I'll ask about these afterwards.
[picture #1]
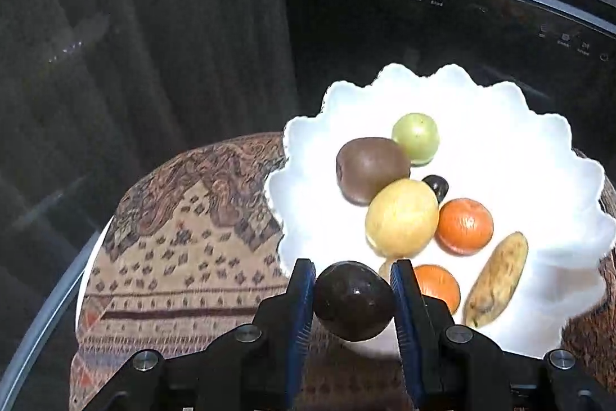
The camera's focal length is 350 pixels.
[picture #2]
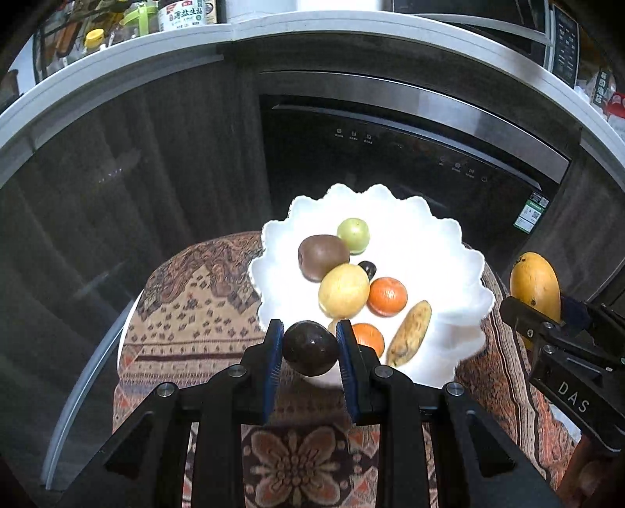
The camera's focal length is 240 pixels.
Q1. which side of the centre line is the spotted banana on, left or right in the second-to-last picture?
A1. right

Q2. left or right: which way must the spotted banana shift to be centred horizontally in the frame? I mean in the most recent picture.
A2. left

